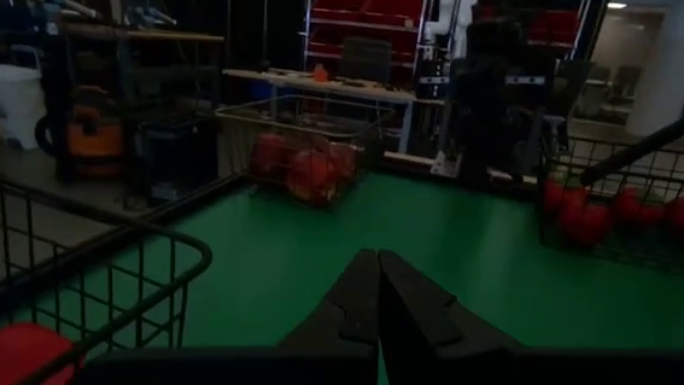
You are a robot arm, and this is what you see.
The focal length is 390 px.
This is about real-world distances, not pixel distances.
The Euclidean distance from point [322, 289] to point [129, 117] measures 2.76 meters.
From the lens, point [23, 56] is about 3.42 meters away.
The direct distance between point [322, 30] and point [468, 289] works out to 4.04 meters.
